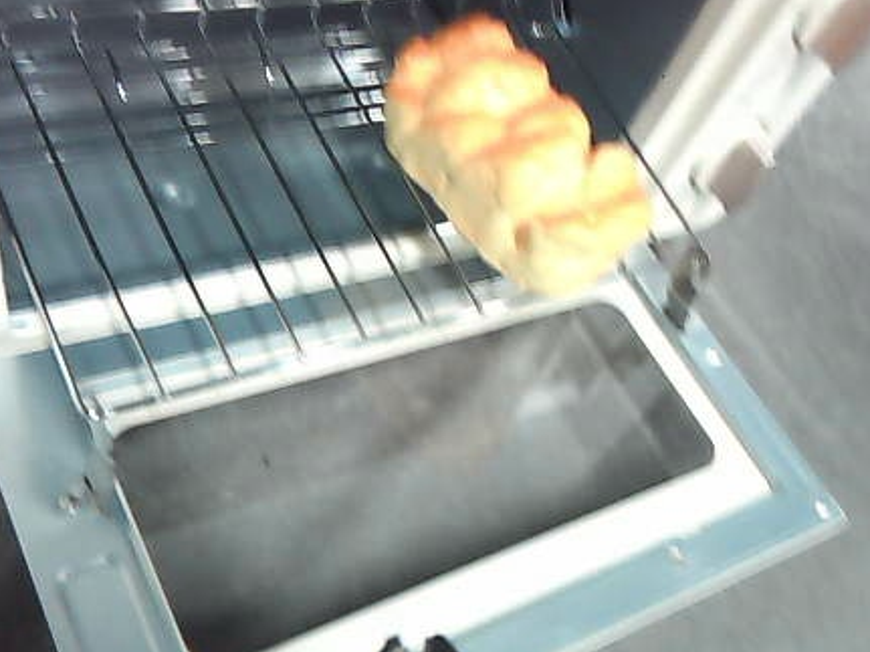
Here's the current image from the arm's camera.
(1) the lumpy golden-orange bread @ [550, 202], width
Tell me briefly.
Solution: In reality, the lumpy golden-orange bread @ [550, 202] is 57 millimeters wide.
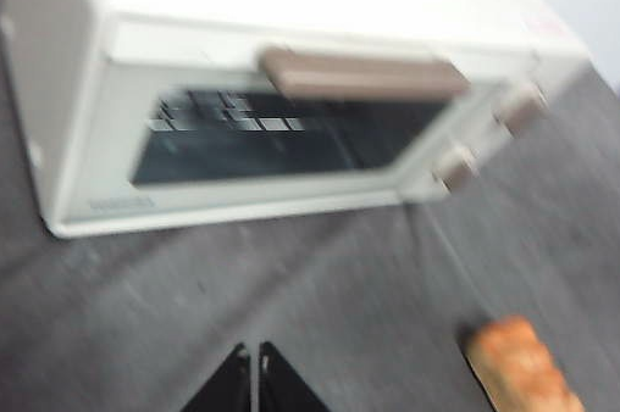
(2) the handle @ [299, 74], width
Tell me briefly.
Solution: In reality, the handle @ [299, 74] is 23 millimeters wide.
